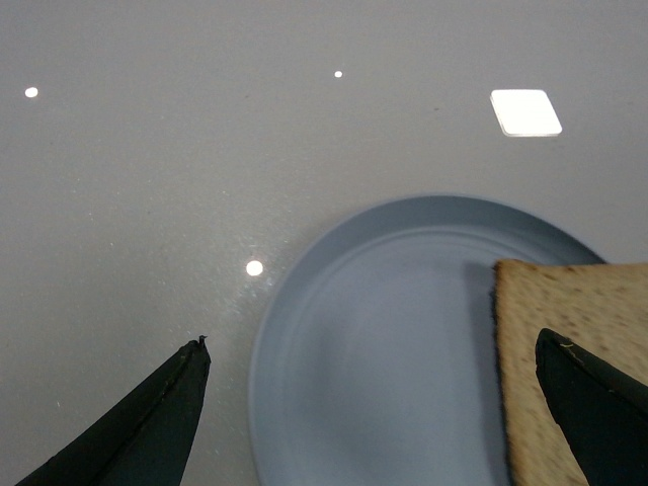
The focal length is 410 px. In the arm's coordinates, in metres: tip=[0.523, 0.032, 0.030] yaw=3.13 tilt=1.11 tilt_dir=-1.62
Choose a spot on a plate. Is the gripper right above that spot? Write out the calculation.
Plate: at (385, 344)
Where the gripper would land: (325, 414)
Gap right in the picture ≈ 0.031 m
Gap up in the picture ≈ 0.035 m
Picture right, in the arm's axes = (cos(yaw), sin(yaw)) = (cos(3.13), sin(3.13)) = (-1.000, 0.012)
Picture up, in the arm's axes = (-sin(yaw), cos(yaw)) = (-0.012, -1.000)
Move = gap right * picture right + gap up * picture up = 0.031 * (-1.000, 0.012) + 0.035 * (-0.012, -1.000) = (-0.031, -0.035) m
New position = tip + move = (0.523, 0.032) + (-0.031, -0.035) = (0.492, -0.003) m
Length of the move = sqrt((-0.031)^2 + (-0.035)^2) = 0.047 m
Lined up (within 0.02 m)? 0.047 >= 0.02, so no
